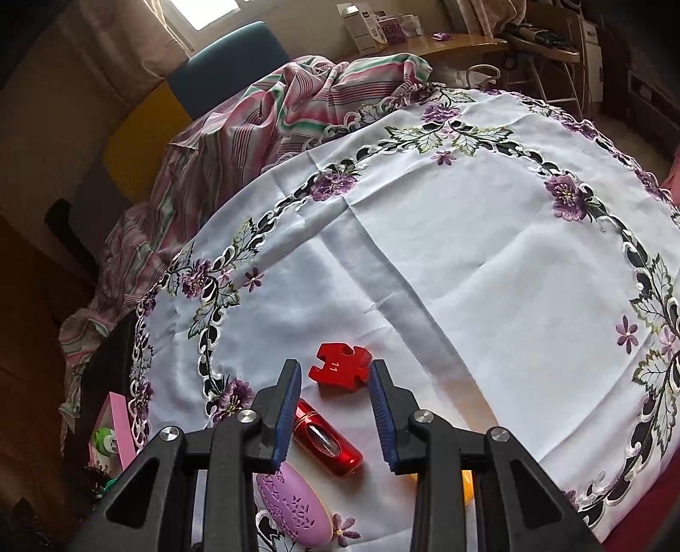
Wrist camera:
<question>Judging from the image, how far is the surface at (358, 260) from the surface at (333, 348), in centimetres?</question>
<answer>About 8.9 cm.</answer>
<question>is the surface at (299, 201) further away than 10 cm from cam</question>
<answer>Yes.</answer>
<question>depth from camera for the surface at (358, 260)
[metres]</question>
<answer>About 0.241 m.</answer>
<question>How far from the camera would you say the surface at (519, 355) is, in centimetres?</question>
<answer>About 14.3 cm.</answer>
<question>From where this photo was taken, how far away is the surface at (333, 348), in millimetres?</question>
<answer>About 196 mm.</answer>
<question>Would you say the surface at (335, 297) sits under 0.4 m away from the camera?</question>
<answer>Yes.</answer>
